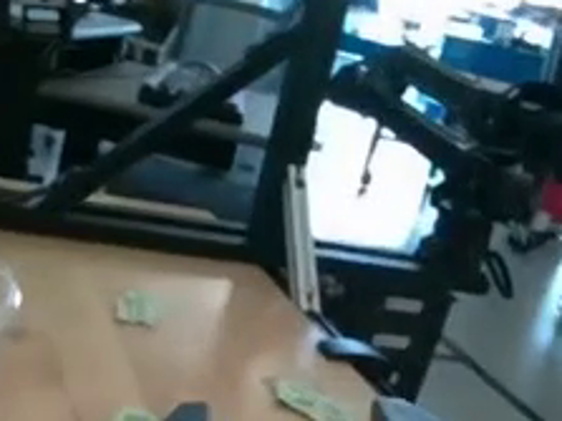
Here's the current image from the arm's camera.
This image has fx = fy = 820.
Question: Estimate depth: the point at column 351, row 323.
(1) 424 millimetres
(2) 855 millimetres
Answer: 2

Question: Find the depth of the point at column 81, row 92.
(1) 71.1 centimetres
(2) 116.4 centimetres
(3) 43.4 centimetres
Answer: 2

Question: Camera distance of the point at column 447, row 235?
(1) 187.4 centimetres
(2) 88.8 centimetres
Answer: 2

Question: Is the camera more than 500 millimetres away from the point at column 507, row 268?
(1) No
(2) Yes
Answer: 2

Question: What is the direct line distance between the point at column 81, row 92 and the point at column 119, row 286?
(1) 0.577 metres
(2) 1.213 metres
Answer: 1

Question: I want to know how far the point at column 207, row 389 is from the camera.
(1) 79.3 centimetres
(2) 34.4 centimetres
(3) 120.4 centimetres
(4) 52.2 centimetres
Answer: 4

